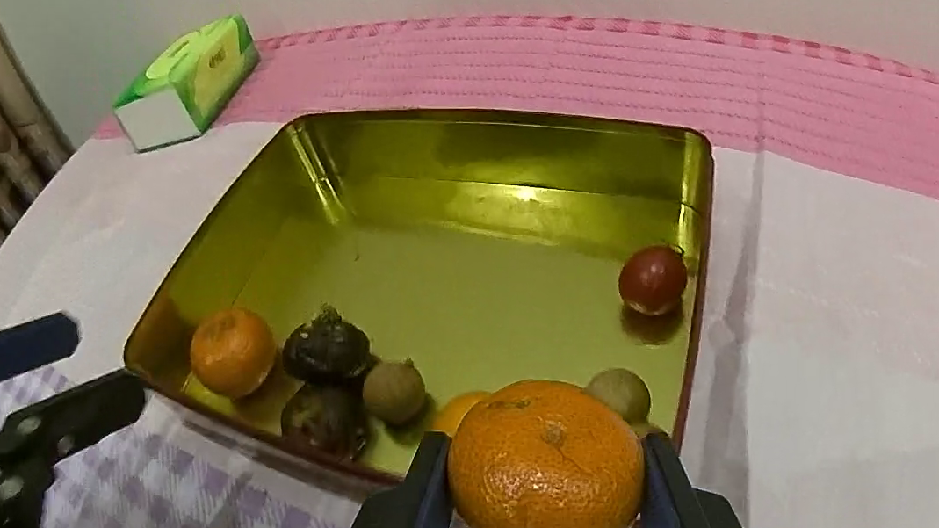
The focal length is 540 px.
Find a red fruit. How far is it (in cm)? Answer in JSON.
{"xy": [652, 277], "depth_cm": 21.2}
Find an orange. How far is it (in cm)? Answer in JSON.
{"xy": [545, 463], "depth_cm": 10.1}
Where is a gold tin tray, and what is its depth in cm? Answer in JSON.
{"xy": [476, 241], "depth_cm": 26.5}
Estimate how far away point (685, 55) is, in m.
0.35
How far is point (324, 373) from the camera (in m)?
0.20
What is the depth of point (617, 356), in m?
0.22
